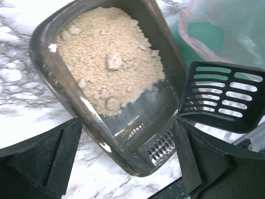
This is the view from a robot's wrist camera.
Along the direction of approach, how far does the scoop seen at (223, 97) lie ahead of the tips? Measure in cm.

7.4 cm.

Which way should I jog the tool to line it up with the scoop seen at (223, 97), left or right?

Right.

